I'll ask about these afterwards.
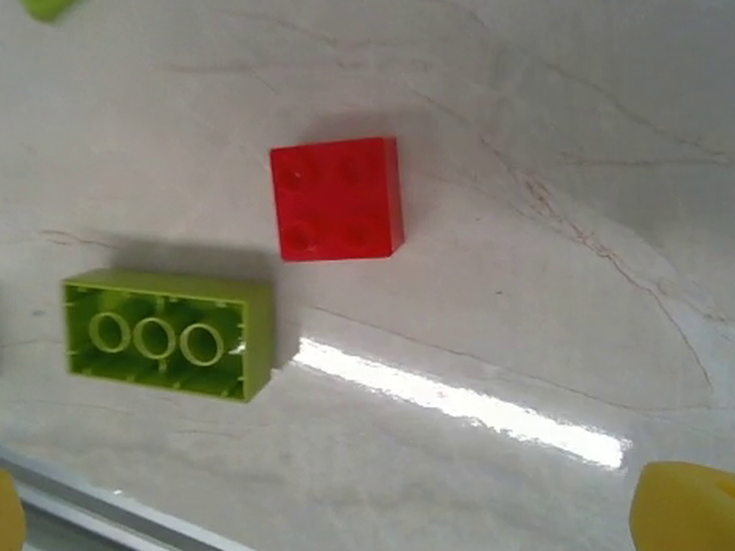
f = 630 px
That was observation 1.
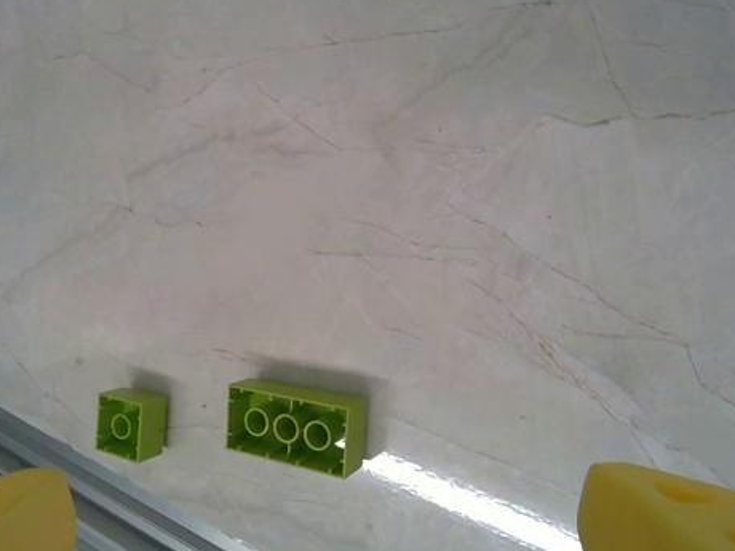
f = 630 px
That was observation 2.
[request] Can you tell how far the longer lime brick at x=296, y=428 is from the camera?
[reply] Around 29.3 centimeters
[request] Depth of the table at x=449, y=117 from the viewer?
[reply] Around 27.2 centimeters
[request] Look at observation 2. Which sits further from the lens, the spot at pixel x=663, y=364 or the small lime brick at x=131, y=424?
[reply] The small lime brick at x=131, y=424
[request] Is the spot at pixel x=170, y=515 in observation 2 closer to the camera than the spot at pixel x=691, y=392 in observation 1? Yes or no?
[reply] No
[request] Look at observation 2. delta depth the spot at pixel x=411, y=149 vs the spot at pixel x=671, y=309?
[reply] Around 3.8 centimeters
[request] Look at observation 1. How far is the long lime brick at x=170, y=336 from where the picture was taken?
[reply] Around 18.5 centimeters
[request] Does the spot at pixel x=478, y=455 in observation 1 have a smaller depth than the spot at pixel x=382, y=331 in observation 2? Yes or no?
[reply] Yes
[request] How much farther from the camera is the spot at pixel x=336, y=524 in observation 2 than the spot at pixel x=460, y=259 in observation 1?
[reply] 11.7 centimeters
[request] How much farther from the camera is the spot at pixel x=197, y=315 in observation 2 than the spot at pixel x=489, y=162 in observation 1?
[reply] 15.5 centimeters
